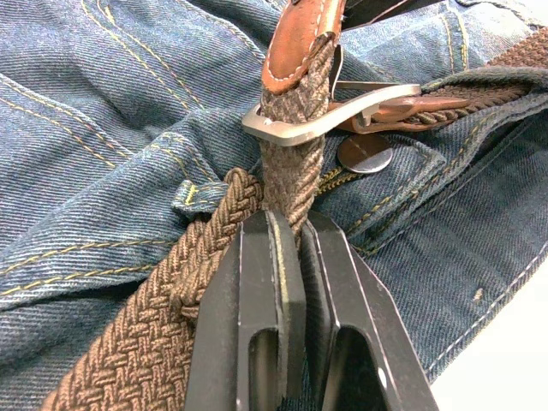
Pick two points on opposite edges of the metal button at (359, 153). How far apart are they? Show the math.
Physical span ≈ 1.7 cm
Edges: (337, 153), (393, 153)
Apparent span = 393 - 337 = 56 px
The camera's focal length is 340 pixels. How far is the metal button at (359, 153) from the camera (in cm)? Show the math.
Depth = focal length * physical span / apparent span = 340 * 1.7 / 56 = 10.3 cm
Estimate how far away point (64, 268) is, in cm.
8.3
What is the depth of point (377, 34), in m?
0.155
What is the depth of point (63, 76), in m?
0.123
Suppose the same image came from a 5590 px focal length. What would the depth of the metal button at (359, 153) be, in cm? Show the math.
Depth = focal length * physical span / apparent span = 5590 * 1.7 / 56 = 169.7 cm
